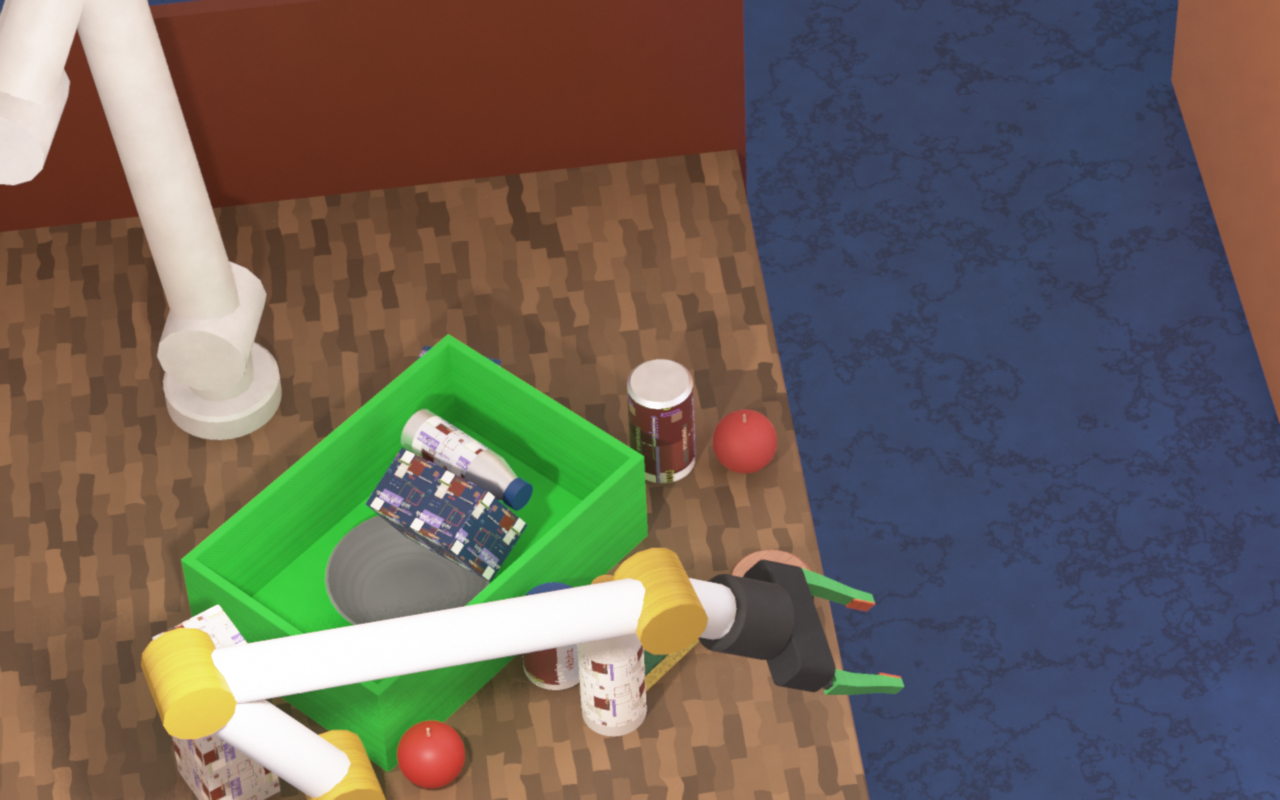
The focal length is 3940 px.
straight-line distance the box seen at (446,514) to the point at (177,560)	0.31 m
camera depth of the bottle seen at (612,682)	3.72 m
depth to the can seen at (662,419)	3.91 m
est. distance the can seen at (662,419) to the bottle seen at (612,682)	0.32 m
